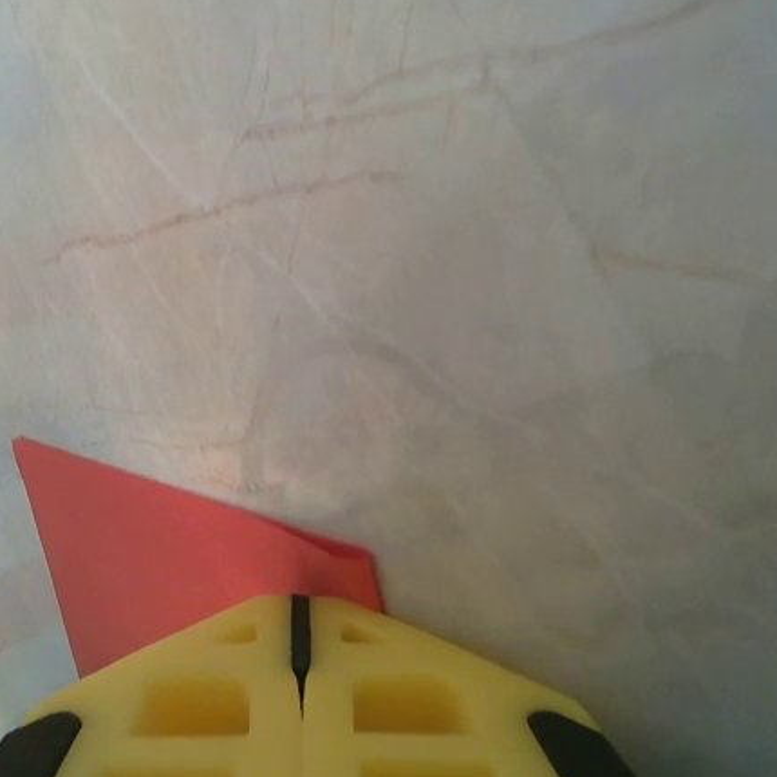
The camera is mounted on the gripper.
Euclidean distance, fingertips → the red paper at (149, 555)?
39 mm
